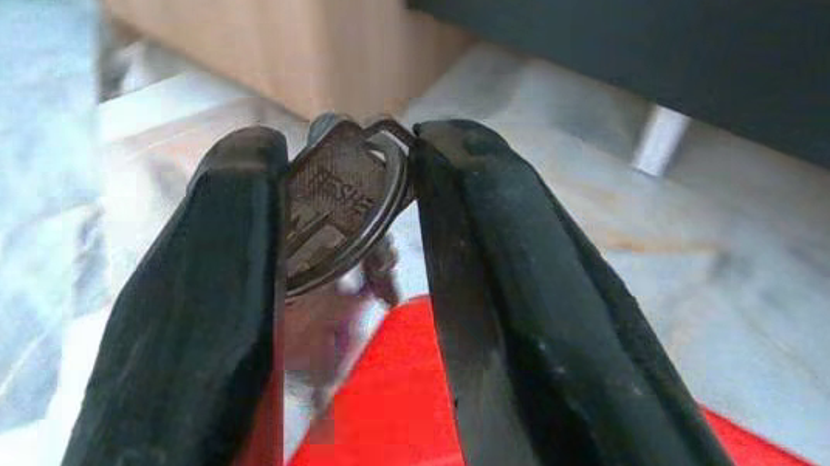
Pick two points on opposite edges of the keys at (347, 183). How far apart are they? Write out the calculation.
True size ≈ 2.6 cm
Edge pixels: (343, 272), (351, 119)
Size in the image = √((351 − 343)² + (272 − 119)²) = 153 px
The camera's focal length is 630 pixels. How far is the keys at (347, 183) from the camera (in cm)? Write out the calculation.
Distance from the camera = focal length × true size / size in the image = 630 × 2.6 / 153 = 10.7 cm
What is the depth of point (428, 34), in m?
0.957
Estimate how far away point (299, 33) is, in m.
0.791
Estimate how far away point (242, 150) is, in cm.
8.5
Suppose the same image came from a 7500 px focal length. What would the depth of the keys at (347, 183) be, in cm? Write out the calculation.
Distance from the camera = focal length × true size / size in the image = 7500 × 2.6 / 153 = 127.5 cm
